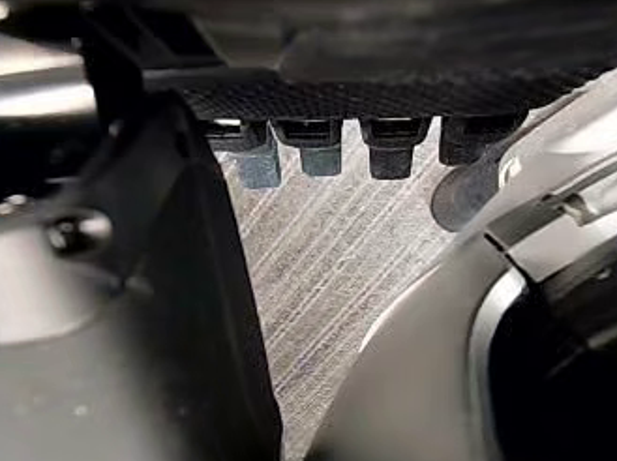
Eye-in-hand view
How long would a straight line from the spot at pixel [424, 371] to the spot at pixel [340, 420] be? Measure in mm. Roughly 13 mm
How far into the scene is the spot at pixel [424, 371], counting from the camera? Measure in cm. Roughly 7.2 cm
